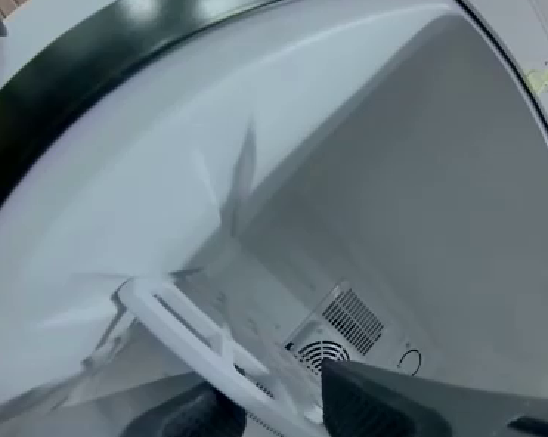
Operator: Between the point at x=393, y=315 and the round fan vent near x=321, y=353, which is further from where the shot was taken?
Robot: the point at x=393, y=315
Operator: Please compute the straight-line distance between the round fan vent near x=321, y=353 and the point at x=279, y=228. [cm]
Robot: approx. 14.3 centimetres
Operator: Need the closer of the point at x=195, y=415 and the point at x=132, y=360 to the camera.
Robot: the point at x=195, y=415
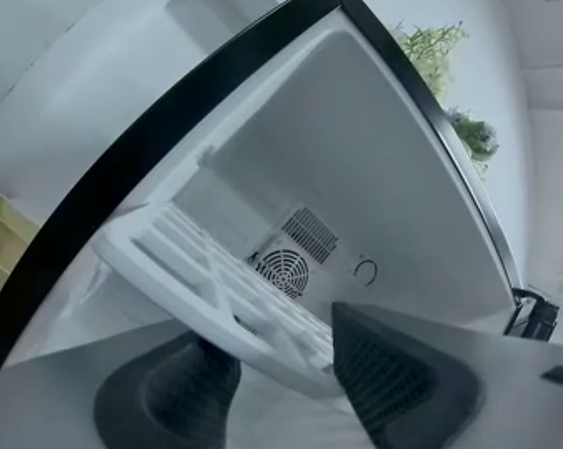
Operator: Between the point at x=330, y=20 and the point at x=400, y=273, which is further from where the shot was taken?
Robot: the point at x=400, y=273
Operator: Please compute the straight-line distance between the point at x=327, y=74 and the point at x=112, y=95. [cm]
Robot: approx. 51.5 centimetres
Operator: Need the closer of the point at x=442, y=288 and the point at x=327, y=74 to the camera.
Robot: the point at x=327, y=74
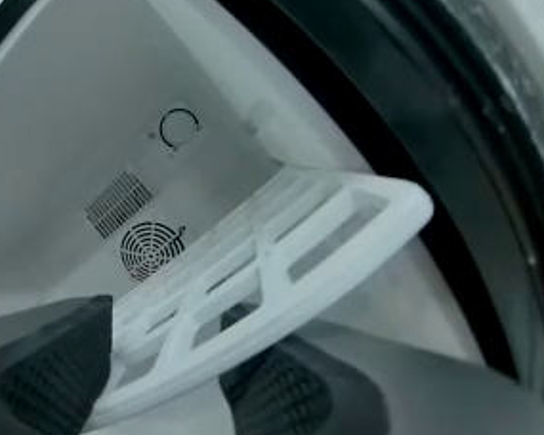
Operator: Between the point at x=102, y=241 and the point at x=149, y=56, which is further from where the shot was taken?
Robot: the point at x=102, y=241
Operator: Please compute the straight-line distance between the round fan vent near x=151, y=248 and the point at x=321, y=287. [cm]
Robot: approx. 27.1 centimetres
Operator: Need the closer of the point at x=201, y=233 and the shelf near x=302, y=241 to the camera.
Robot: the shelf near x=302, y=241
